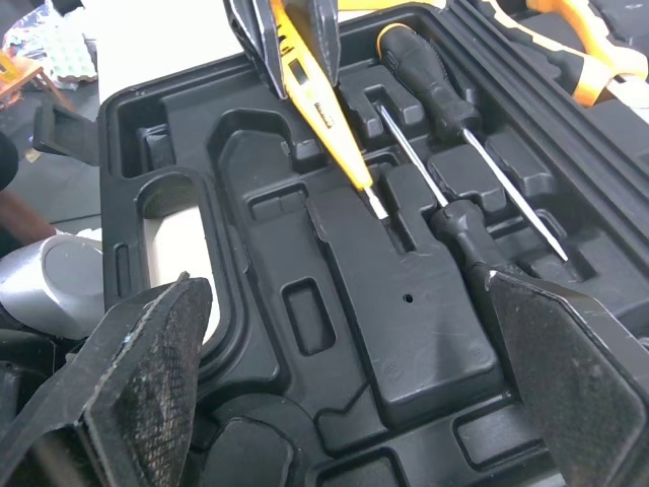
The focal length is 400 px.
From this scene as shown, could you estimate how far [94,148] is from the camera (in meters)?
0.18

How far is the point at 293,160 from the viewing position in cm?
18.2

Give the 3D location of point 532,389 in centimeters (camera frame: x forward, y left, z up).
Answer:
(8.2, -4.3, -3.0)

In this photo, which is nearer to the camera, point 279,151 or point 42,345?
point 279,151

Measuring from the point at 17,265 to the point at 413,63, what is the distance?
324 mm

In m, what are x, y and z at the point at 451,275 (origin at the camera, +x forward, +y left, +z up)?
(0.139, -0.044, -0.011)

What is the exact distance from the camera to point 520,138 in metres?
0.17

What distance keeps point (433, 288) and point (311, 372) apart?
0.05 meters

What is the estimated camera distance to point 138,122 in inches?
8.18

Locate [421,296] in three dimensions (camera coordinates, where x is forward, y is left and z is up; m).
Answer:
(0.136, -0.033, -0.018)

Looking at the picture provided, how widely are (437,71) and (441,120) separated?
0.093 ft

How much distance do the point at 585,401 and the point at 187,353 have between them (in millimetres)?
74

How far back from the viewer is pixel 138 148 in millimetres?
200

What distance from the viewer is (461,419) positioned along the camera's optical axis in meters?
0.12

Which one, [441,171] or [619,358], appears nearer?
[619,358]

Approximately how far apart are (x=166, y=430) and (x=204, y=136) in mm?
150

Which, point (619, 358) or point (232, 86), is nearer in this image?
point (619, 358)

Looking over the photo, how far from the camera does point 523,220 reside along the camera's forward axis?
0.15 meters

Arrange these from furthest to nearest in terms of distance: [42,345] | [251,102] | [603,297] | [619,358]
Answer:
[42,345], [251,102], [603,297], [619,358]

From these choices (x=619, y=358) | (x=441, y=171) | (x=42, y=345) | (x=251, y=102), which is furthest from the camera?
(x=42, y=345)

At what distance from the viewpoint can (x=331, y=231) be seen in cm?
15.3

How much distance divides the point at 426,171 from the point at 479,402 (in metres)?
0.09

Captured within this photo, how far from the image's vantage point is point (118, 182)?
0.17 metres
